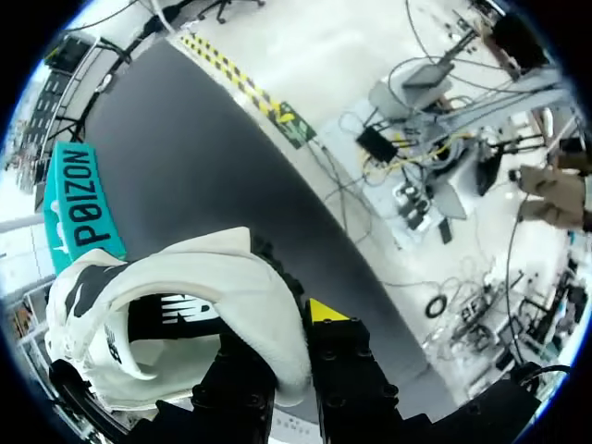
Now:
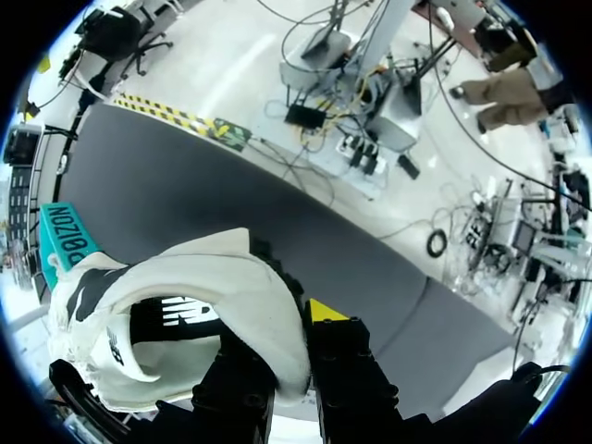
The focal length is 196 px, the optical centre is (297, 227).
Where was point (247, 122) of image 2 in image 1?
[316, 123]
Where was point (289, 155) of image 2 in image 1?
[345, 176]
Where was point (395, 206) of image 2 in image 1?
[417, 262]
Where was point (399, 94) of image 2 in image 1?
[472, 167]
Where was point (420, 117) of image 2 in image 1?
[481, 197]
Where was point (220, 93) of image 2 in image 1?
[297, 77]
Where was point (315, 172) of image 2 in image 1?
[363, 204]
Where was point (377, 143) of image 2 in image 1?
[431, 202]
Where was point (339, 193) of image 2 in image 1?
[375, 233]
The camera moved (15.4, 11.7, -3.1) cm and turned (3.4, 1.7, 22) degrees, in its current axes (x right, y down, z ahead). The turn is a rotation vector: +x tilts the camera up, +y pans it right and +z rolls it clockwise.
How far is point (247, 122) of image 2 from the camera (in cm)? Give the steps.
Same point in image 1: (316, 123)
Lens distortion: too large to triangulate
Estimated depth ≈ 102.4 cm
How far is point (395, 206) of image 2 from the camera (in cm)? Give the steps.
Same point in image 1: (417, 262)
Lens distortion: too large to triangulate
Estimated depth ≈ 106.5 cm
